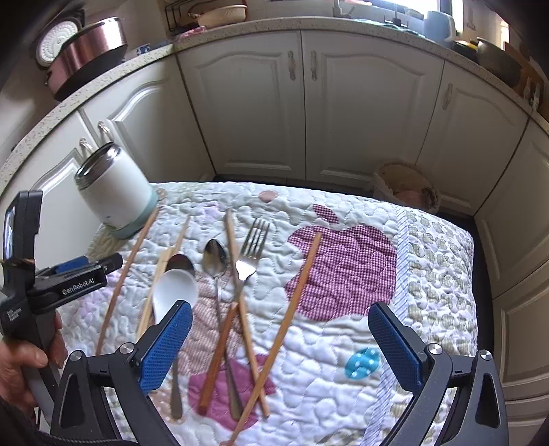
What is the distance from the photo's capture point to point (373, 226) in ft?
0.771

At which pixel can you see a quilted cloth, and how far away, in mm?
(429,274), 198 mm

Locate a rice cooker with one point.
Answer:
[86,48]

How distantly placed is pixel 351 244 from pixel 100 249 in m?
0.385

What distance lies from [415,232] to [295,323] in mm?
185

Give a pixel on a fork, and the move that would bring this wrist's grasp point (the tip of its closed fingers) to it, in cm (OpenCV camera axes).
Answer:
(252, 247), offset (-2.8, -3.2, 11.2)

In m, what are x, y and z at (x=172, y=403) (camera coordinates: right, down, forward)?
(-0.106, 0.164, 0.151)

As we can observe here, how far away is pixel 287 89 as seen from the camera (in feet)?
1.913

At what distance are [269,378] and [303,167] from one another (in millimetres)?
854

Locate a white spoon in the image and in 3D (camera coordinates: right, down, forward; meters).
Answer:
[175,292], at (-0.110, 0.053, 0.209)

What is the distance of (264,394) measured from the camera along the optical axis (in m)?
0.156

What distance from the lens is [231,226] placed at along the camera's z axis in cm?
25.2

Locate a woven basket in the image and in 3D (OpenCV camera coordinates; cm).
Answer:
[405, 185], at (51.3, -22.9, 70.8)

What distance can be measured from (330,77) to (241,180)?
0.668 meters

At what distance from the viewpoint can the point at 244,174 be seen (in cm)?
98.8

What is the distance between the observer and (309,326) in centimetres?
18.9

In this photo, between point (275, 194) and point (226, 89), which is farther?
point (226, 89)

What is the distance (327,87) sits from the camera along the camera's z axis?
1.772 feet

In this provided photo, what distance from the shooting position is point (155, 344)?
7.1cm

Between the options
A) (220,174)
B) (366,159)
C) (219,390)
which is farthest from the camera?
(220,174)

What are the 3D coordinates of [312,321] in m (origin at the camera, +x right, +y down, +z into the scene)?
(0.034, 0.074, 0.191)

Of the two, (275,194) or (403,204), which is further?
(403,204)

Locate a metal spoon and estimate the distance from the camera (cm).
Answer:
[214, 256], 23.1 cm
